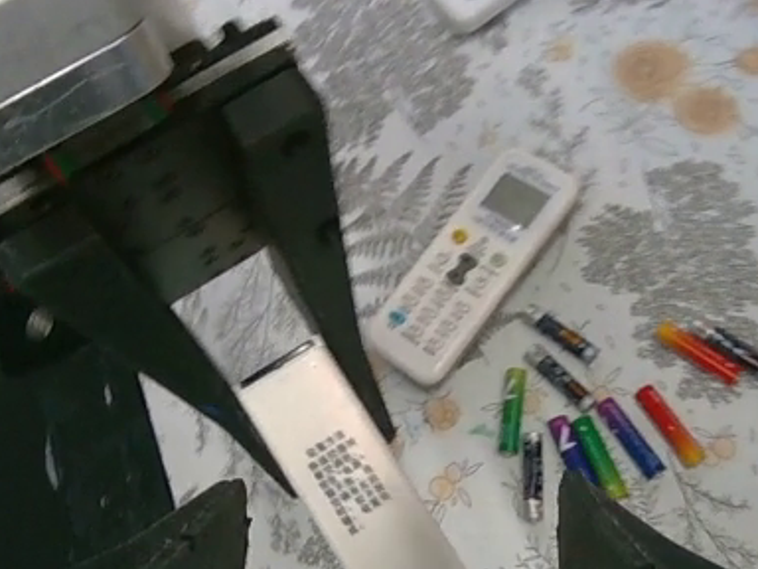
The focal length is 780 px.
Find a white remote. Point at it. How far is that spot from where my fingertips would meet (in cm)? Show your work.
Where the fingertips would meet: at (402, 496), depth ~ 14.9 cm
White remote: at (494, 238), depth ~ 39.4 cm
Ahead = object depth - fingertip depth = 39.4 - 14.9 = 24.5 cm
Right of the fingertips ~ 4.5 cm
Down from the fingertips ~ -9.9 cm
Distance = sqrt(ahead**2 + right**2 + down**2) = sqrt(24.5**2 + 4.5**2 + (-9.9)**2) = 26.8 cm
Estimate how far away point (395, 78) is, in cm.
46.6
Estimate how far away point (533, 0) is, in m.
0.455
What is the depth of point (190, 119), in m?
0.175
